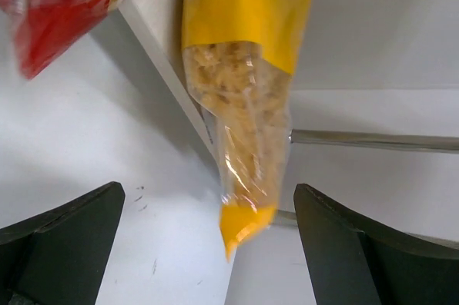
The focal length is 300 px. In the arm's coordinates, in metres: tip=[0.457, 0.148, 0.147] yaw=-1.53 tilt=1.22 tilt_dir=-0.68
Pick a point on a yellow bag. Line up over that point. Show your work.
Yellow bag: at (246, 14)
Spot straight below the gripper: (45, 168)
Offset right in the image ≈ 0.047 m
Offset up in the image ≈ 0.097 m
Image right, in the arm's axes = (cos(yaw), sin(yaw)) = (cos(-1.53), sin(-1.53)) = (0.041, -0.999)
Image up, in the arm's axes = (-sin(yaw), cos(yaw)) = (0.999, 0.041)
Move = offset right × image right + offset up × image up = 0.047 × (0.041, -0.999) + 0.097 × (0.999, 0.041) = (0.099, -0.043) m
Goal = tip + move = (0.457, 0.148) + (0.099, -0.043) = (0.556, 0.105) m
Distance to move = √(0.099² + (-0.043)²) = 0.108 m
Lined up to begin with (within 0.02 m)? 0.108 ≥ 0.02, so no
